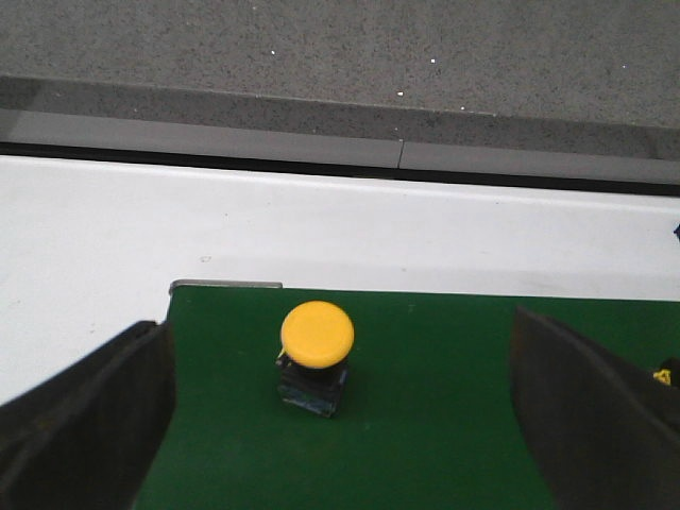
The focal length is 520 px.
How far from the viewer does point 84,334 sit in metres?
0.419

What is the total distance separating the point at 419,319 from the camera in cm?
36.9

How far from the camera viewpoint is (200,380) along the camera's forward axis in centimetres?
33.0

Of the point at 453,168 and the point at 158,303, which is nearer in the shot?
the point at 158,303

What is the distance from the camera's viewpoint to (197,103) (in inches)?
19.17

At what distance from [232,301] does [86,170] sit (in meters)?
0.272

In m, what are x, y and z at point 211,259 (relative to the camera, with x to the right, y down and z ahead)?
(-0.117, 0.026, 0.473)

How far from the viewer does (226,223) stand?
502 millimetres

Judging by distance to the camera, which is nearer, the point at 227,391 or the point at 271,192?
the point at 227,391

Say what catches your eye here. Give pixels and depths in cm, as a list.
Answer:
- green belt [447, 403]: 33.2 cm
- yellow button [318, 335]: 26.6 cm

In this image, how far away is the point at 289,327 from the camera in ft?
0.883

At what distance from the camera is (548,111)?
48.8cm

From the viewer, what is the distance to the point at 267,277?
1.523ft

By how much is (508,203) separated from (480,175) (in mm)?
40

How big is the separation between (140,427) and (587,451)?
0.235 feet

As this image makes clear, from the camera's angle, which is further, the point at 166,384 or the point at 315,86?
the point at 315,86

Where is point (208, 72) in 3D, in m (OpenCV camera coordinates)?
(-0.124, -0.149, 0.493)

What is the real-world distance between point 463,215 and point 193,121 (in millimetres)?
282
